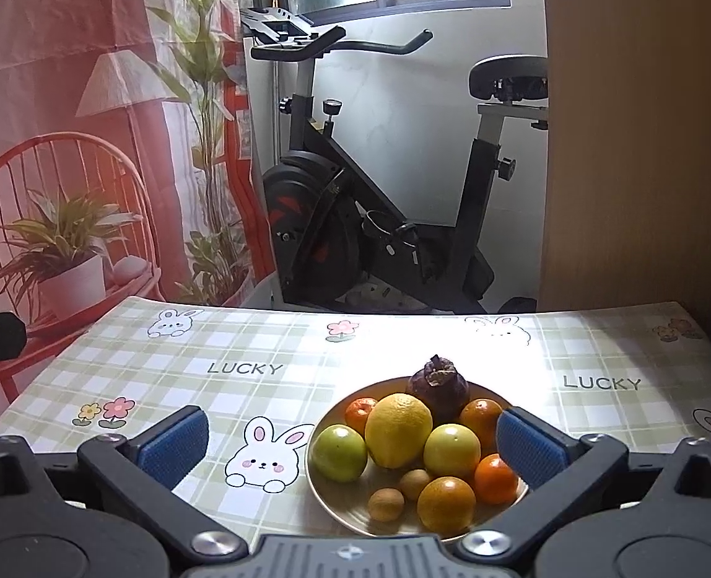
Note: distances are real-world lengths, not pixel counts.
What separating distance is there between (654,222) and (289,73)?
55.17 inches

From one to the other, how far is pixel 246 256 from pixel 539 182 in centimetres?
89.0

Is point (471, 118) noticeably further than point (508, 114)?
Yes

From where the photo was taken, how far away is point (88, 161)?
0.741 meters

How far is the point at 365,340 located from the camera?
573 mm

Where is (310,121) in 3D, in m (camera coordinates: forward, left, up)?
(1.287, 0.129, 0.487)

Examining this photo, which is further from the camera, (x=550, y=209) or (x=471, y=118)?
(x=471, y=118)

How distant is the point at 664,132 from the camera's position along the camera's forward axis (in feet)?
1.612

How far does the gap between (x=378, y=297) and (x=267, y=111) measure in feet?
2.564

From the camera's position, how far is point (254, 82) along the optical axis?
4.777 ft

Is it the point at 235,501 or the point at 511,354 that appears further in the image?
the point at 511,354

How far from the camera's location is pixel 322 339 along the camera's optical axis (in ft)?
1.906

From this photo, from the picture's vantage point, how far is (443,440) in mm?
349

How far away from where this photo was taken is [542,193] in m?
1.283

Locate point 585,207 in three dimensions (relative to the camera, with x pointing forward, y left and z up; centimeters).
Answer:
(61.3, -33.6, 11.9)

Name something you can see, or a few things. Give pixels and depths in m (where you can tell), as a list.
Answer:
- exercise bike (353, 210)
- checked tablecloth (205, 346): 0.587 m
- lemon (399, 430): 0.354 m
- plate (347, 500): 0.351 m
- dark purple fruit (437, 380): 0.398 m

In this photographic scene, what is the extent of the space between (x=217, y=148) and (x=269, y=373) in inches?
31.72

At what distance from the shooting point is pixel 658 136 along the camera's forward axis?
1.641 ft
